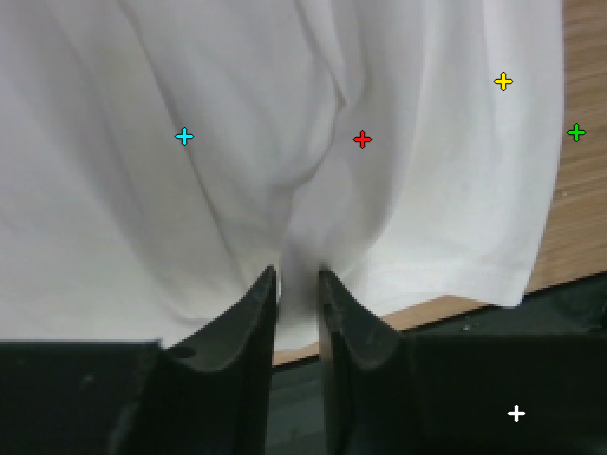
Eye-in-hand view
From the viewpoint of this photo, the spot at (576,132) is 6.5 in away.
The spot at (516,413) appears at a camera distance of 1.2 in.
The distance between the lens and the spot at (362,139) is 5.3 in.
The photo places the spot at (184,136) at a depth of 5.1 in.
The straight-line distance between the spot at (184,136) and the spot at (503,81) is 4.1 in.
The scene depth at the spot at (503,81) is 5.1 in.
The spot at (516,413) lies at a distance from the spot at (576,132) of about 6.9 in.
